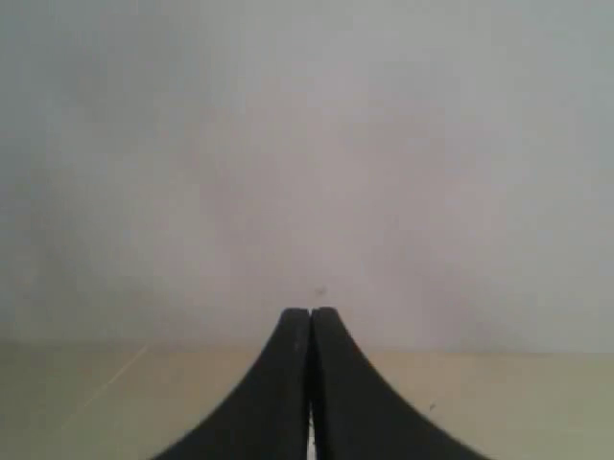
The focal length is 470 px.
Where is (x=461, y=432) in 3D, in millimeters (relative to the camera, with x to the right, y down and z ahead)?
(188, 268, 575)

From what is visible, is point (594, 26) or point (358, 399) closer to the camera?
point (358, 399)

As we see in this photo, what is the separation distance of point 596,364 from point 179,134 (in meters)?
0.594

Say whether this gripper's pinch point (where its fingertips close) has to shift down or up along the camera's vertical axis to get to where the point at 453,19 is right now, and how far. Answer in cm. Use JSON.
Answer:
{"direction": "up", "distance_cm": 20.8}

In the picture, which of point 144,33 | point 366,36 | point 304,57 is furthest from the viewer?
point 144,33

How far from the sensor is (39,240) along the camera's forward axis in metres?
0.737

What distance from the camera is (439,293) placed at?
24.60 inches

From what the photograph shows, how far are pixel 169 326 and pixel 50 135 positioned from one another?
332 mm

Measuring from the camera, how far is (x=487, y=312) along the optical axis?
612 mm

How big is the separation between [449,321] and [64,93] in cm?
58.3

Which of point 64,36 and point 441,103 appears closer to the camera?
point 441,103

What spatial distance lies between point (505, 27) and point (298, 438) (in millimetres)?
447

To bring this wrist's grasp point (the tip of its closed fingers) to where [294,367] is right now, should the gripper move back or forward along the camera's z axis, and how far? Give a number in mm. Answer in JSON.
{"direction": "back", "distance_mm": 33}

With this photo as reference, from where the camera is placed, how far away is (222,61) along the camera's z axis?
1.748 feet

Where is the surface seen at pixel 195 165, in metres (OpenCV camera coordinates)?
(-0.143, -0.058, 0.612)

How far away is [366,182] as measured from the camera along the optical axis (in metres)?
0.570

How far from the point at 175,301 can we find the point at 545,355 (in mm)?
525

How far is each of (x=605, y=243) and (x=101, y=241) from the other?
65.6 centimetres

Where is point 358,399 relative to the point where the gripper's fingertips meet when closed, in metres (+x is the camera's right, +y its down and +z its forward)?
(0.007, -0.003, -0.044)

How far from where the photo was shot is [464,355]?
67.4 cm

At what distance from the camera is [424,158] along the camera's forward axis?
530 mm

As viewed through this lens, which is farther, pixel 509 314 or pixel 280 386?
pixel 509 314

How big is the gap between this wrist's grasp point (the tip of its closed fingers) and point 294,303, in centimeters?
58.9

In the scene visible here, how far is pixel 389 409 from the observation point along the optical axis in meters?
0.073

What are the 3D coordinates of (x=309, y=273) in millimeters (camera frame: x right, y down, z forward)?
(5, 90, 667)

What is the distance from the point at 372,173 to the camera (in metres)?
0.562

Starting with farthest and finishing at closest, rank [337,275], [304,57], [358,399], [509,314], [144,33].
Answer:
1. [337,275]
2. [509,314]
3. [144,33]
4. [304,57]
5. [358,399]
